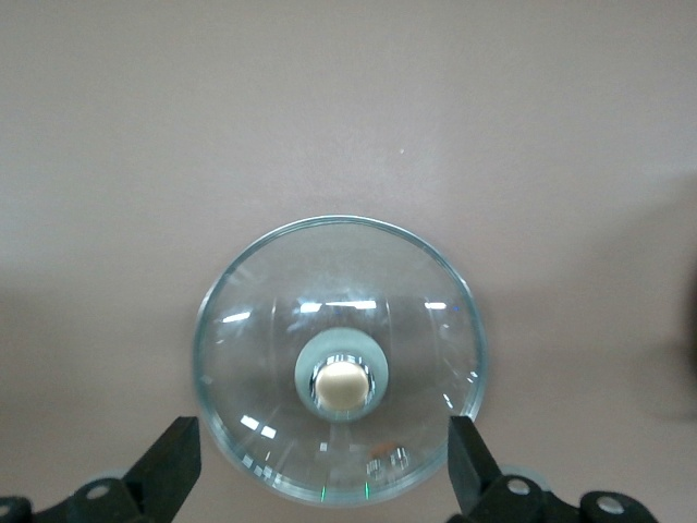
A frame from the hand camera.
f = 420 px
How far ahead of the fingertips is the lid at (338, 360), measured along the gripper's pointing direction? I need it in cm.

14.1

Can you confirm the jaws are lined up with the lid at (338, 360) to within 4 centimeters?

Yes

